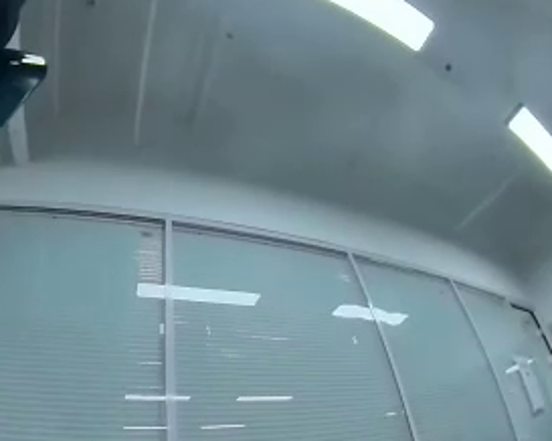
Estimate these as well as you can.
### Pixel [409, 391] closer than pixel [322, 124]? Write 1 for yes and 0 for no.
1

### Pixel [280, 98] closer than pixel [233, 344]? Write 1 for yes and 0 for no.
0

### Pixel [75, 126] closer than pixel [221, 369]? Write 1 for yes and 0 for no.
0

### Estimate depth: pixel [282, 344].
1.15 m

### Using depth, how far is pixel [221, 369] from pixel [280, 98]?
2.00 m

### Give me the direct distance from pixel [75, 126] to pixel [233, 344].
1.72 m

